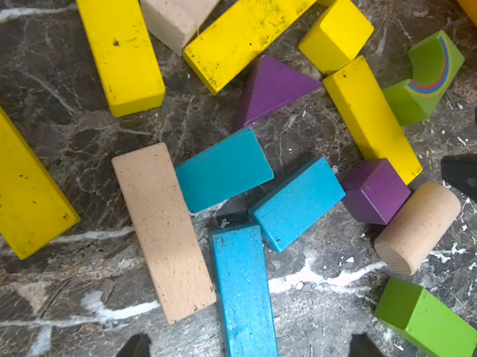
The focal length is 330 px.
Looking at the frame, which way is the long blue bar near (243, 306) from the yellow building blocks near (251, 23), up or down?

down

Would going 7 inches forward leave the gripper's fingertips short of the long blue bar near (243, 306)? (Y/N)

N

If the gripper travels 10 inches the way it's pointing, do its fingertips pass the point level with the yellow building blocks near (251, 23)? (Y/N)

Y

